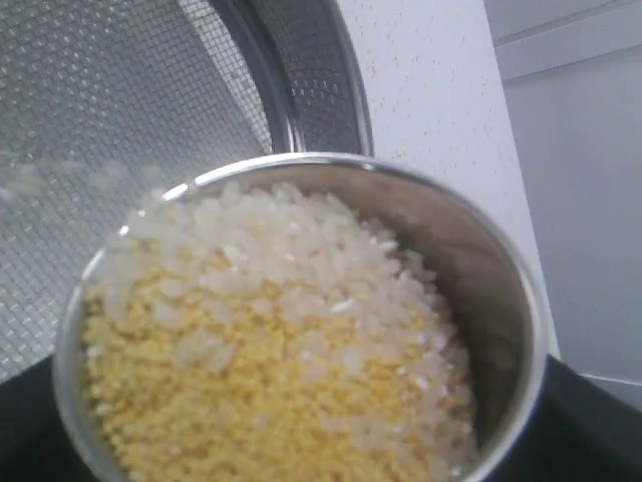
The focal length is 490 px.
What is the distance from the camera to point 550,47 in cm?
80.5

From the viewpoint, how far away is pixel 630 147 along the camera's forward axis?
2.493 ft

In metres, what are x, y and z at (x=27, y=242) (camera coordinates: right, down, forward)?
(-0.091, 0.007, 0.155)

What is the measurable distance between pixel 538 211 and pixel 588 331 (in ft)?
0.755

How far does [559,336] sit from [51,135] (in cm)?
96.1

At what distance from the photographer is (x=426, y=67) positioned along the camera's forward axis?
33.1cm

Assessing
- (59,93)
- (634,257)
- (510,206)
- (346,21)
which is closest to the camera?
(59,93)

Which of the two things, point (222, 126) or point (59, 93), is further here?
point (222, 126)

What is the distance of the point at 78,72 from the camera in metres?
0.168

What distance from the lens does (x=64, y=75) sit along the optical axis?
0.165m

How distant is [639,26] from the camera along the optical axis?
709mm

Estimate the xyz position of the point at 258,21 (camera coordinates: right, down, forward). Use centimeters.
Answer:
(-2.4, -7.8, 19.7)

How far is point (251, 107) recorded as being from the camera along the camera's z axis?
20.6 cm

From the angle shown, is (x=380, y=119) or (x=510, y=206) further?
(x=510, y=206)

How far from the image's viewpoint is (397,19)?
1.026 ft

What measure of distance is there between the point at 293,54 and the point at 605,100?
73.5cm

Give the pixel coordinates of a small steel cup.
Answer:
[506,301]

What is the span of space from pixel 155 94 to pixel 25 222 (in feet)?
0.208
